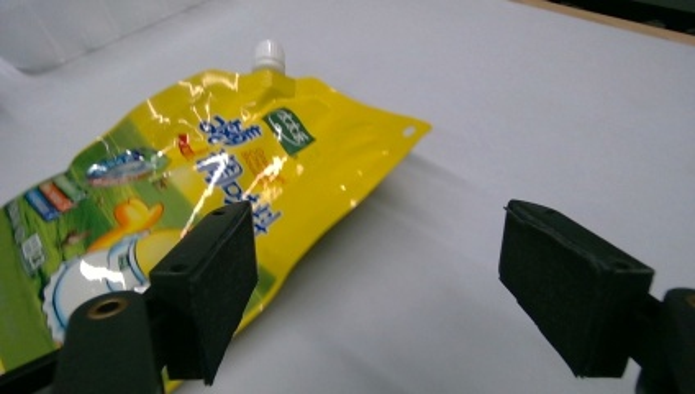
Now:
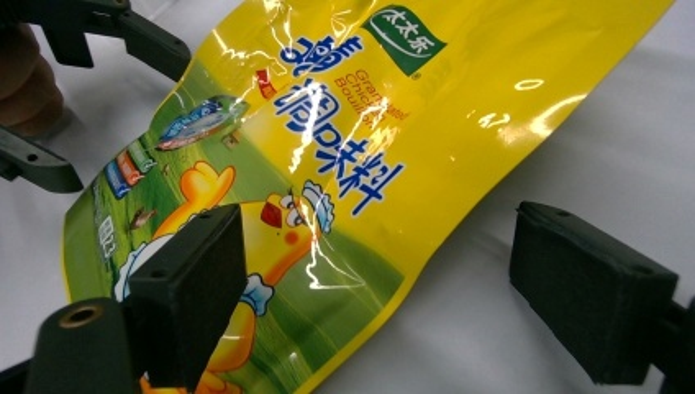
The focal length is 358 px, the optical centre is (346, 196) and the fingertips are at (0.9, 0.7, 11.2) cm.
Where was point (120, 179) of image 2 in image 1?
[47, 205]
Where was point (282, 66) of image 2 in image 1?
[200, 134]
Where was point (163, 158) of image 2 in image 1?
[96, 192]
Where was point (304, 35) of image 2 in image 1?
[218, 114]
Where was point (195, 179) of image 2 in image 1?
[129, 210]
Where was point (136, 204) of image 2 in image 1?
[69, 226]
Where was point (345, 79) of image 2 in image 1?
[248, 153]
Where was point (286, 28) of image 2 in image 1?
[206, 108]
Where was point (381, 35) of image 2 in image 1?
[274, 127]
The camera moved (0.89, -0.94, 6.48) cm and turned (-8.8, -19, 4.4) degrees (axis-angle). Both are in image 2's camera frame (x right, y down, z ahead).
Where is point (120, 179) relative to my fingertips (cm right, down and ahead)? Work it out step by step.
Match in image 1: (47, 205)
Lens distortion: small
Corrected for the turn = (47, 205) rotated by (8.8, 19, -4.4) degrees = (208, 168)
Disparity in x = 208 - 120 = 88 px
Pixels from centre = 208 - 346 = -138 px
Depth = (focal length * move right - pixels from centre * move ahead) / disparity = (358 * 0.89 - (-138) * 6.48) / 88 = (318.62 - (-894.24)) / 88 = 1212.86 / 88 = 13.8 cm
Right of the camera = (x - centre x) * depth / focal length = (120 - 346) * 13.8 / 358 = -8.7 cm
Down from the camera = (y - centre y) * depth / focal length = (179 - 196) * 13.8 / 358 = -0.7 cm
Offset = (right, down, depth) - fingertips = (-8.7, -0.7, 13.8) - (0.9, 0.7, 11.2) = (-9.6, -1.4, 2.6) cm
Would the fingertips close on that exact spot? no
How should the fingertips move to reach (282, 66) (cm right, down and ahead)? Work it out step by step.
Match in image 1: (200, 134)
Lens distortion: small
Corrected for the turn = (200, 134) rotated by (8.8, 19, -4.4) degrees = (317, 89)
Disparity in x = 317 - 282 = 35 px
Pixels from centre = 317 - 346 = -29 px
Depth = (focal length * move right - pixels from centre * move ahead) / disparity = (358 * 0.89 - (-29) * 6.48) / 35 = (318.62 - (-187.92)) / 35 = 506.54 / 35 = 14.5 cm
Right of the camera = (x - centre x) * depth / focal length = (282 - 346) * 14.5 / 358 = -2.6 cm
Down from the camera = (y - centre y) * depth / focal length = (66 - 196) * 14.5 / 358 = -5.3 cm
Offset = (right, down, depth) - fingertips = (-2.6, -5.3, 14.5) - (0.9, 0.7, 11.2) = (-3.5, -6.0, 3.3) cm
Would the fingertips close on that exact spot? no
